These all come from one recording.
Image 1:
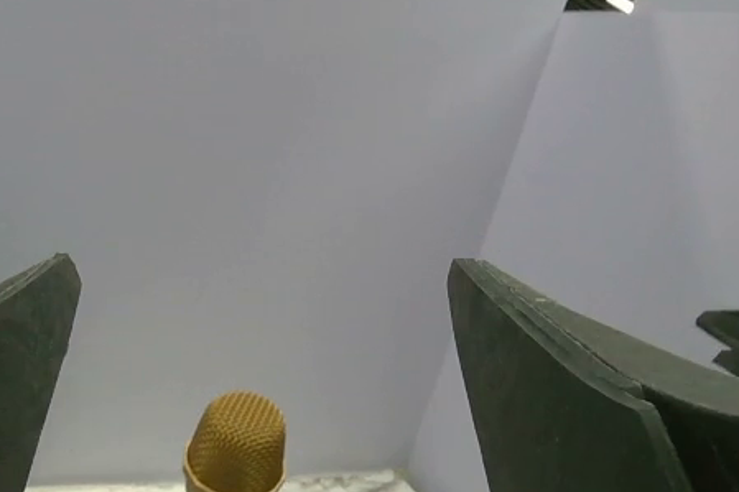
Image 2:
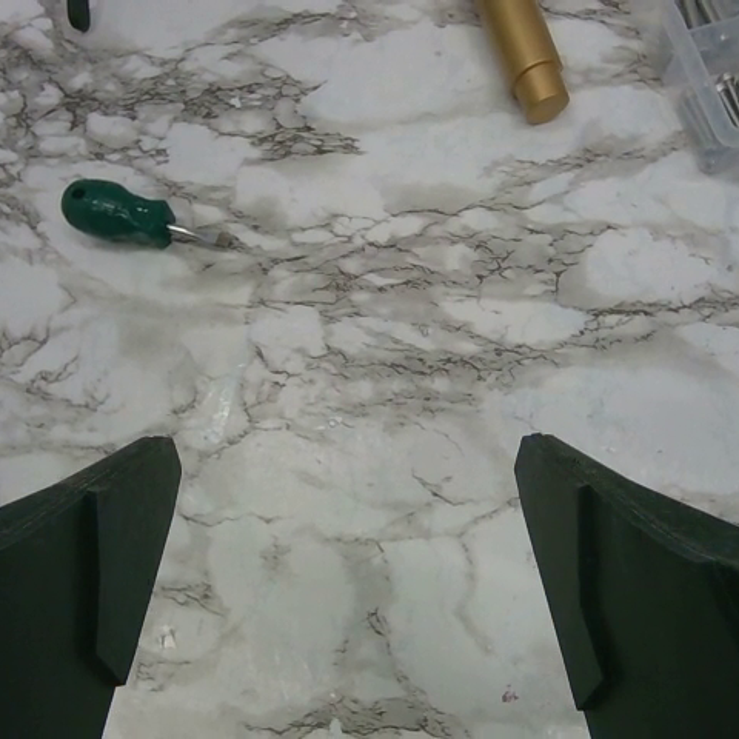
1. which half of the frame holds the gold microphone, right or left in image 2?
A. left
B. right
B.
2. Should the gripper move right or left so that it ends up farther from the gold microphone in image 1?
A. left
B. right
B.
